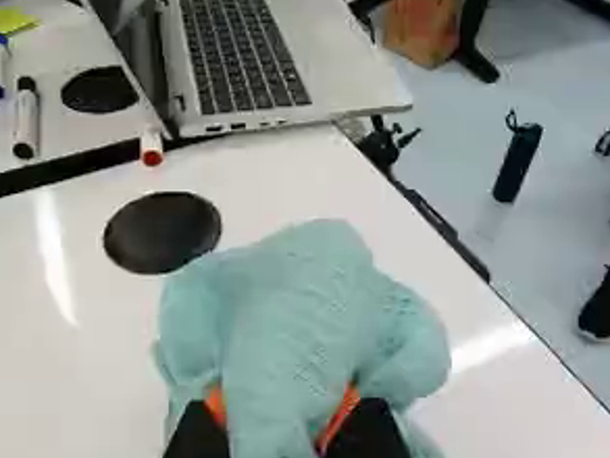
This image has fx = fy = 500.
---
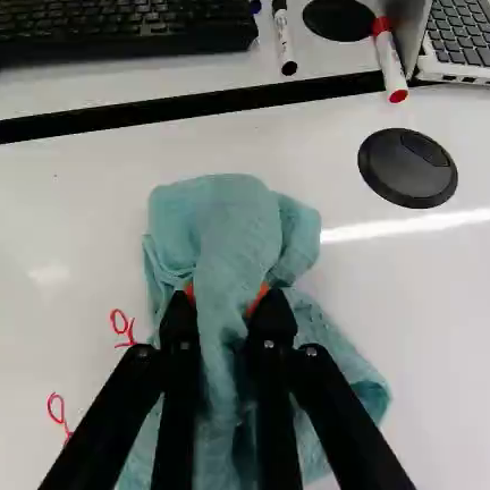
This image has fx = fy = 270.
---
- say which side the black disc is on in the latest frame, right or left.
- right
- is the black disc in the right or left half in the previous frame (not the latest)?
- left
